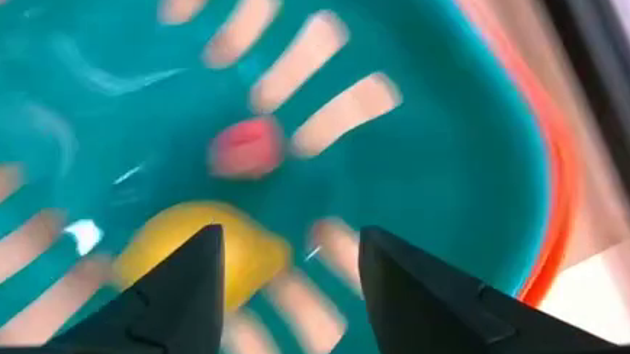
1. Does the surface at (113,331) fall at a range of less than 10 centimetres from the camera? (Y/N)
Y
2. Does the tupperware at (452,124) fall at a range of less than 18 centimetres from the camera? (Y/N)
Y
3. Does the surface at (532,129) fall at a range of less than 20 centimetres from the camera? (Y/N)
Y
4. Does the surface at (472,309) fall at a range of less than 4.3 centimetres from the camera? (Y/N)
N
